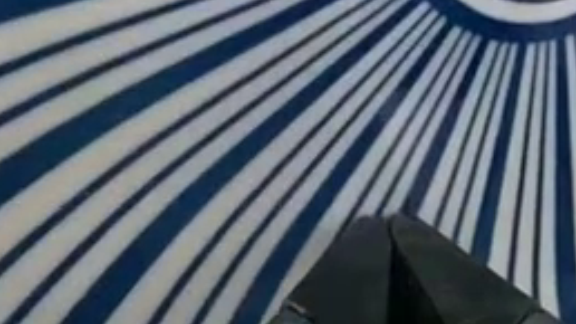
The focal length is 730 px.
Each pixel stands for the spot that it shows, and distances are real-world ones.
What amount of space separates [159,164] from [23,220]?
0.071 feet

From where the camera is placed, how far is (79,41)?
110 mm

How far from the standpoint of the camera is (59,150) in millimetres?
110

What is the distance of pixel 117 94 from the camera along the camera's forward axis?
0.370 feet

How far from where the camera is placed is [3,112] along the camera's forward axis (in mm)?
107

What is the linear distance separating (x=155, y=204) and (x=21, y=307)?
25 millimetres

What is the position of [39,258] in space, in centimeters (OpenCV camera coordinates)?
(-3.7, 1.4, 11.1)

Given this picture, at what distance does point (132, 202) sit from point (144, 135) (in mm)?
11

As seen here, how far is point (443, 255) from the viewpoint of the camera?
3.50 inches

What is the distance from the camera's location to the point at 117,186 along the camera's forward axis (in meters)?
0.115

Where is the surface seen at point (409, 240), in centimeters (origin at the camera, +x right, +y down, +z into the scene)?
(1.6, 1.0, 9.4)

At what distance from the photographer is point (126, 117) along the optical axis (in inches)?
4.48

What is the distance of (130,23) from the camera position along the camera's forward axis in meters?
0.112

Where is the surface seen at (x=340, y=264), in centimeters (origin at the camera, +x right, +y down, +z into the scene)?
(0.6, 1.2, 8.7)

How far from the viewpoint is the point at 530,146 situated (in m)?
0.135
